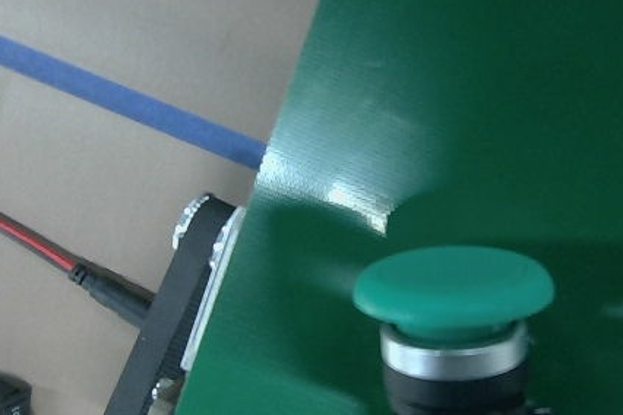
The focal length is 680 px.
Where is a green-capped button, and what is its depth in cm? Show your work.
Location: (455, 292)
Endpoints: (354, 294), (553, 294)
Span in the image = 553 - 354 = 199 px
Physical span ≈ 4.0 cm
Distance = focal length * physical span / span in the image = 680 * 4.0 / 199 = 13.7 cm
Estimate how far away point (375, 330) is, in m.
0.163
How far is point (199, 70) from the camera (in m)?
0.230
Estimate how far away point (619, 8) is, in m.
0.136
